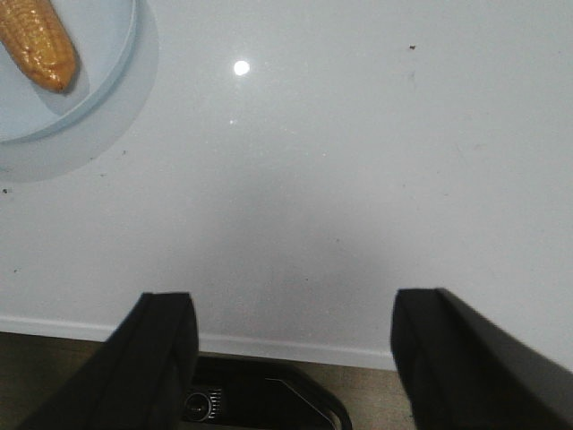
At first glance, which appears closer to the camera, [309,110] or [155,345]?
[155,345]

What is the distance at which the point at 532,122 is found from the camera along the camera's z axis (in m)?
0.279

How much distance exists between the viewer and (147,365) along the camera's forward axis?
0.082 m

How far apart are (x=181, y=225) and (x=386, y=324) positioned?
142mm

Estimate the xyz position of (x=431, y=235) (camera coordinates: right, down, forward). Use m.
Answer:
(0.090, 0.019, 0.270)

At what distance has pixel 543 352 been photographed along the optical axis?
0.247 metres

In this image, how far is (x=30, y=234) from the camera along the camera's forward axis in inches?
11.69

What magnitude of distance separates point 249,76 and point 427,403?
0.261 m

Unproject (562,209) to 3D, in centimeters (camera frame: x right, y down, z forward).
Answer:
(16.6, 0.3, 26.5)

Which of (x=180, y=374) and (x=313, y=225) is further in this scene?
(x=313, y=225)

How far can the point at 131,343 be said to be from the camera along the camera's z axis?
0.292 feet

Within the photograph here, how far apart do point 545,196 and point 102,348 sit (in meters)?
0.266

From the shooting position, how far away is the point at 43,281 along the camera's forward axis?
28.8cm

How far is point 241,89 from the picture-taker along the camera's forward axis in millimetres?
306

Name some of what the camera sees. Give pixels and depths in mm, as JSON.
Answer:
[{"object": "corn", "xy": [37, 43], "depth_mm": 290}, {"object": "plate", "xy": [115, 55], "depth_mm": 323}]

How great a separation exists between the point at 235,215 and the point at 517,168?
0.178m

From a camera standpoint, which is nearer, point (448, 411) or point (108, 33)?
point (448, 411)

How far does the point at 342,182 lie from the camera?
0.929 feet
